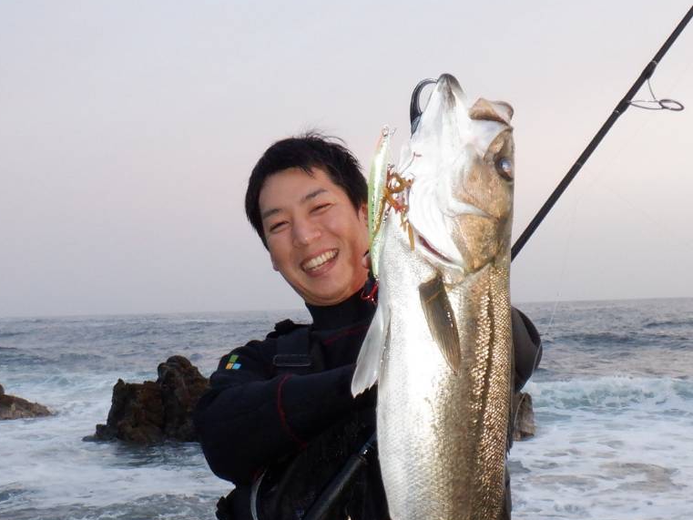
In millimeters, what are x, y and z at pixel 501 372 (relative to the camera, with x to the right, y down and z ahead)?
(439, 321, 2293)

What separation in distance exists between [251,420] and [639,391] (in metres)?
20.1

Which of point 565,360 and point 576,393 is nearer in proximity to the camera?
point 576,393

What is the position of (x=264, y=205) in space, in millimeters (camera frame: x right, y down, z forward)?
(-309, -203, 3130)

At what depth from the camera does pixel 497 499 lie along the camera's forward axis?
2312mm

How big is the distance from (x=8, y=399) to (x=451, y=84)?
22.2m

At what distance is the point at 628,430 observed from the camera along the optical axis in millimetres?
16530

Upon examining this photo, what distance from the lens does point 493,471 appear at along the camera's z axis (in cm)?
229

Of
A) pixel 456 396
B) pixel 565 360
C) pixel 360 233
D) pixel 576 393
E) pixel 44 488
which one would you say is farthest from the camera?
pixel 565 360

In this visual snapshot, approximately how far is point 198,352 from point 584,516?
28.8 m

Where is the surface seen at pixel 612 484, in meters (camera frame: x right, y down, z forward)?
(3.94, 3.32, 11.82)

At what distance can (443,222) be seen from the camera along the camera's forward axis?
2.20 m

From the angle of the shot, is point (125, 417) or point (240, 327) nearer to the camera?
point (125, 417)

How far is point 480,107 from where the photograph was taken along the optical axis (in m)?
2.31

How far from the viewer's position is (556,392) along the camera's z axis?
21.3 metres

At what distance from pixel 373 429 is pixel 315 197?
87cm

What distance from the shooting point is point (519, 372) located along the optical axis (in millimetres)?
2656

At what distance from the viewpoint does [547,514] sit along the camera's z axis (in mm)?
10255

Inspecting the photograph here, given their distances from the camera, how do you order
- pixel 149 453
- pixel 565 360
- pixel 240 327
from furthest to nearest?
pixel 240 327 > pixel 565 360 > pixel 149 453

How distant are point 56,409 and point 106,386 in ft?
14.6

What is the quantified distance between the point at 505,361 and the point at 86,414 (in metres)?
21.4

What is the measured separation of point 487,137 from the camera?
2.26 metres

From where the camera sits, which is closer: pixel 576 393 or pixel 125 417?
pixel 125 417
